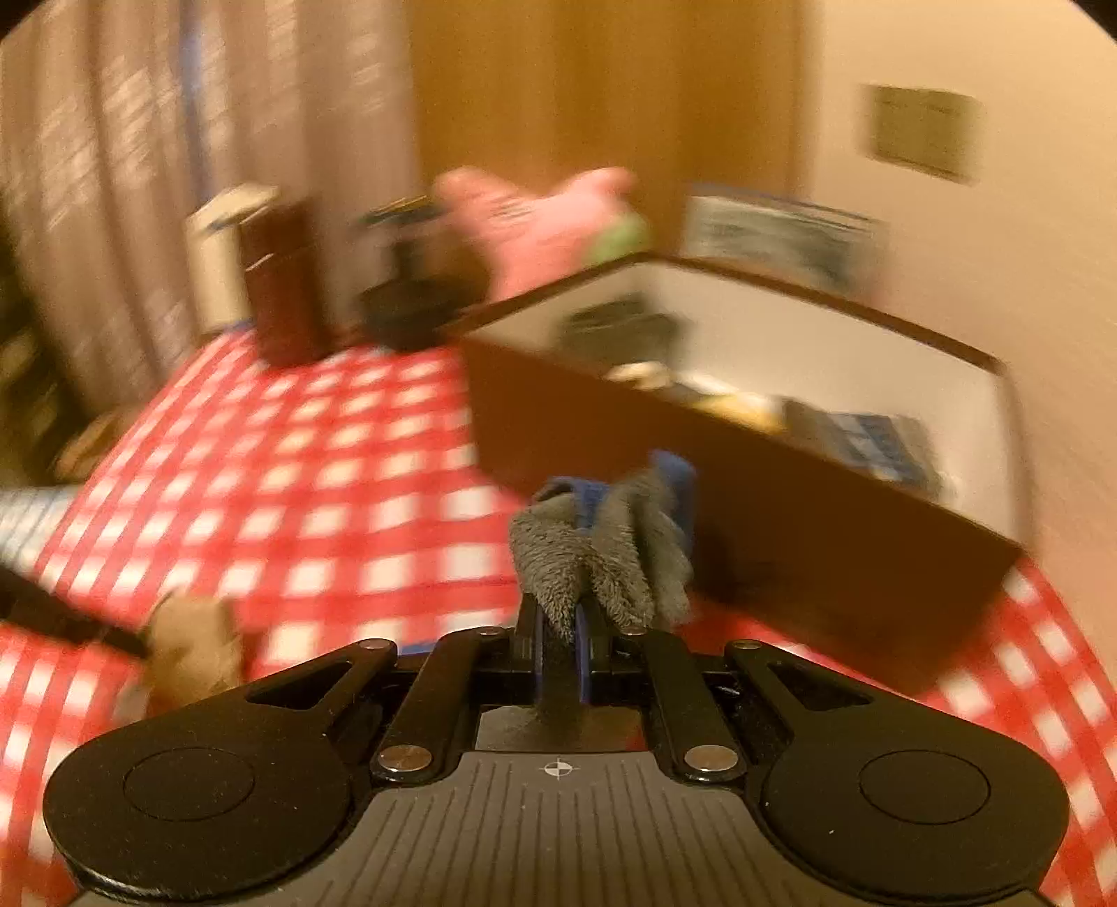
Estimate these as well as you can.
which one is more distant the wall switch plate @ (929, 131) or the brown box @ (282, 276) brown box
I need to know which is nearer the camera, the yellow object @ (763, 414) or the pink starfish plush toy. yellow object
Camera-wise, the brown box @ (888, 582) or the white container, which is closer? brown box
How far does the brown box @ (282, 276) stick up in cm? 17.7
